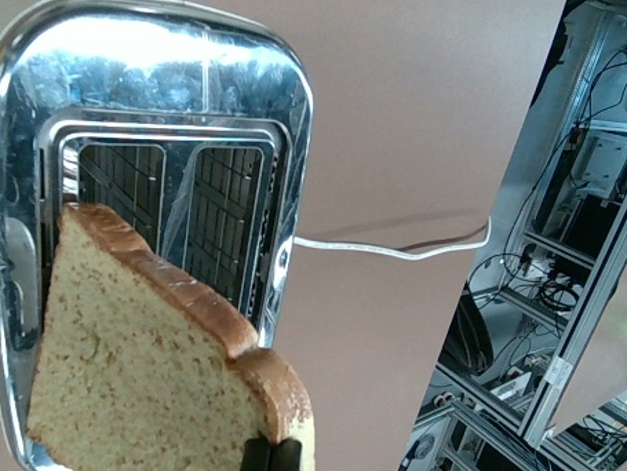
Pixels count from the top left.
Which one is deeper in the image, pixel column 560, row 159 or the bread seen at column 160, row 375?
Pixel column 560, row 159
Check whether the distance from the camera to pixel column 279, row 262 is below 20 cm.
No
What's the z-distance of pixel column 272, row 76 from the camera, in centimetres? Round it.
Around 25 cm
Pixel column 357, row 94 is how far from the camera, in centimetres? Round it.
Around 53 cm
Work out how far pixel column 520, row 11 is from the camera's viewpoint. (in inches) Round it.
Around 24 in
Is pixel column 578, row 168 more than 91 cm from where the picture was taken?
Yes
